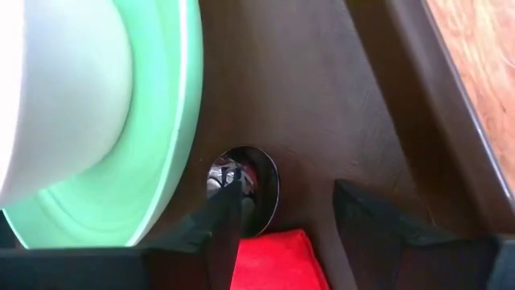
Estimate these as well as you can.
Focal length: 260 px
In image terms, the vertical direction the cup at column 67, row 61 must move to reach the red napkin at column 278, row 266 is down.
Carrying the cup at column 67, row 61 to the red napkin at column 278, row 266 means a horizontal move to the right in the frame.
